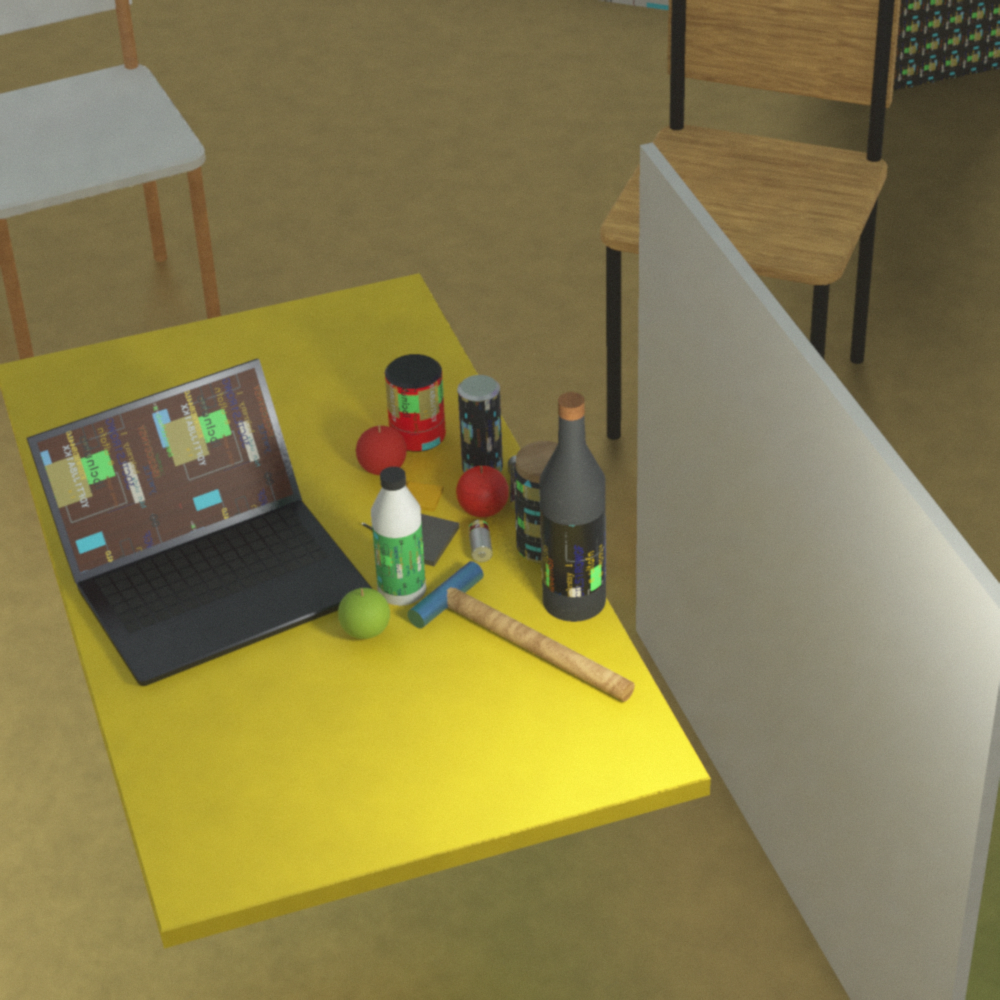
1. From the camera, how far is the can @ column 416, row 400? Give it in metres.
2.89 m
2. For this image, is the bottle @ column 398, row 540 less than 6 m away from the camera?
yes
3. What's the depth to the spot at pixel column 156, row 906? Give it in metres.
2.37 m
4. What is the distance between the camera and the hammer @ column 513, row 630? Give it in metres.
2.65 m
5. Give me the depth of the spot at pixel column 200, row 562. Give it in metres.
2.77 m
